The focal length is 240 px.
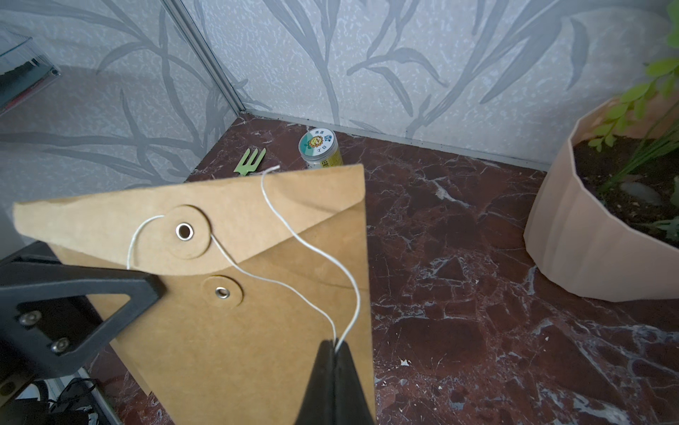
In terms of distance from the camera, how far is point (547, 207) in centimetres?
29.7

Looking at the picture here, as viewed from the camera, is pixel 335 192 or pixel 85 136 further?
pixel 85 136

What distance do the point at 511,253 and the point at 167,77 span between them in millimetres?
885

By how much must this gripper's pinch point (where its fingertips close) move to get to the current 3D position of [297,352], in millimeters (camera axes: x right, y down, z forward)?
(-23, 36, 65)

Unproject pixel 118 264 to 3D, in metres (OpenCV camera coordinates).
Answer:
(-0.118, 0.026, 0.132)

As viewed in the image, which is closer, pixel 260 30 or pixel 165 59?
pixel 260 30

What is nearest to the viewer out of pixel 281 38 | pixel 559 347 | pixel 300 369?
pixel 300 369

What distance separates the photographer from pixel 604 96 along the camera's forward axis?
357 mm

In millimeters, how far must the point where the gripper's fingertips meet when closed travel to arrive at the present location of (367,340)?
63

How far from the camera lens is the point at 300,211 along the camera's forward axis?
0.113 metres

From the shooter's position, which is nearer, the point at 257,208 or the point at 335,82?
the point at 257,208

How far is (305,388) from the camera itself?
0.574ft

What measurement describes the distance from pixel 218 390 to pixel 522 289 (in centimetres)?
42.2

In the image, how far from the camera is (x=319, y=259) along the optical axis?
0.127m

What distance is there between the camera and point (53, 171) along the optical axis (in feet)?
1.713

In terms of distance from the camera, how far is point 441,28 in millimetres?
393

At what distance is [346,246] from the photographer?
123 millimetres

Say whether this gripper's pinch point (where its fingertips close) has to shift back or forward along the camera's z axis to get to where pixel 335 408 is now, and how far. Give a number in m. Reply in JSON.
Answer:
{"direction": "back", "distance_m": 0.030}

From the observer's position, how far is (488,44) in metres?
0.379

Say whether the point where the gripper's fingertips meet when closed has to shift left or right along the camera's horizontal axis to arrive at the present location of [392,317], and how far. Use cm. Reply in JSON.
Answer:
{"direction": "right", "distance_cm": 9.9}

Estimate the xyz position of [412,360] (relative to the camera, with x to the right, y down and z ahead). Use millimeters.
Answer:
(122, 204, 356)

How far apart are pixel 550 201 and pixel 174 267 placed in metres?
0.390

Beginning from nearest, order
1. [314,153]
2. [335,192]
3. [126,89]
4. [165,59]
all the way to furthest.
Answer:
[335,192], [314,153], [126,89], [165,59]

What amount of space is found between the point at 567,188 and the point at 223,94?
34.63 inches

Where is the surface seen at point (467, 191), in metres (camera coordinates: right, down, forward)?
(0.265, -0.041, 0.465)

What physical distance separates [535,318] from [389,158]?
0.368 meters
